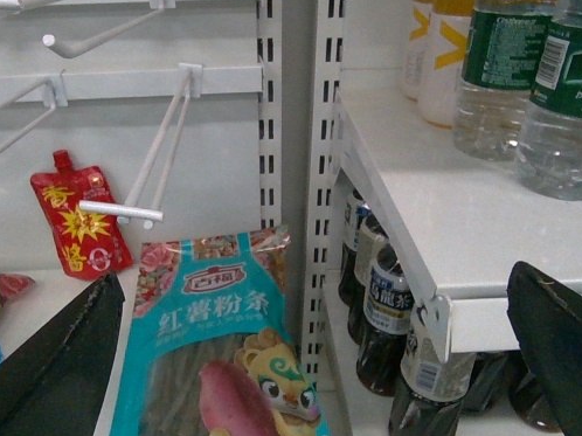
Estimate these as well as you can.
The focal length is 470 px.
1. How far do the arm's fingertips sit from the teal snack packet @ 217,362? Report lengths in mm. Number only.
371
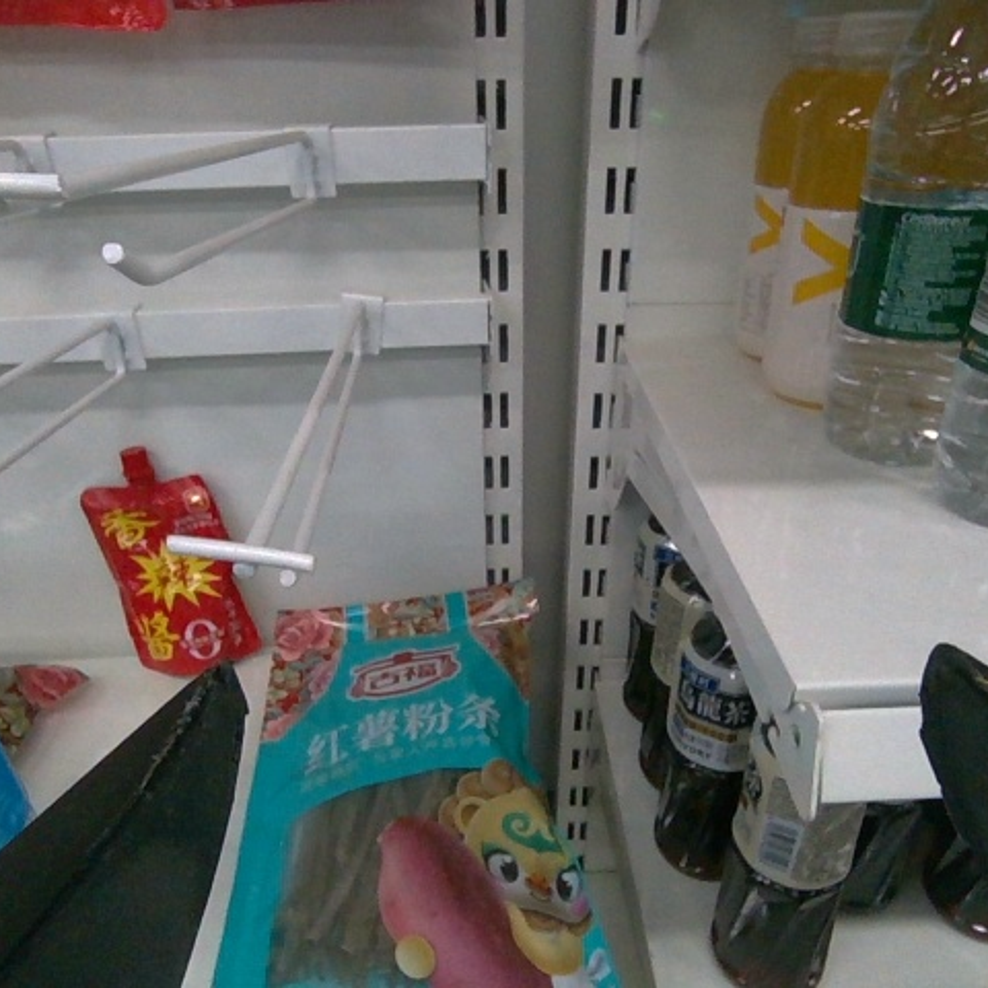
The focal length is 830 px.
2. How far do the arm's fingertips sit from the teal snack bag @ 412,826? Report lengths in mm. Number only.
371
